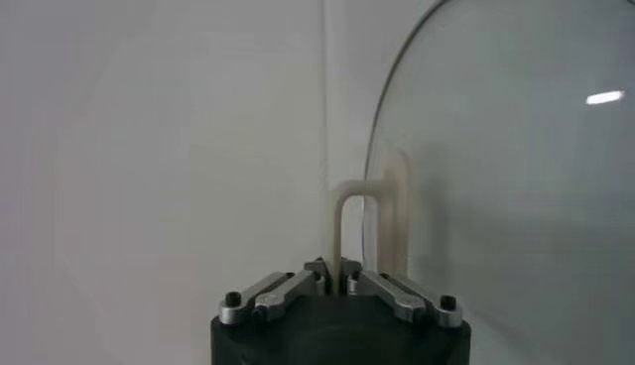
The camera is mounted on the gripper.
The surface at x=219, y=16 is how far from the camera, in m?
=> 0.520 m
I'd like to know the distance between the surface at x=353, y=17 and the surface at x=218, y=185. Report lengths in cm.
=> 32.1 cm
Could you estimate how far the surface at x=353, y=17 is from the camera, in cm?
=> 38.0 cm
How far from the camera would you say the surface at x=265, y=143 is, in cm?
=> 54.0 cm
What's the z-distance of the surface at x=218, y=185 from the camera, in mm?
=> 530 mm
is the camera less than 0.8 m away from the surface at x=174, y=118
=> yes
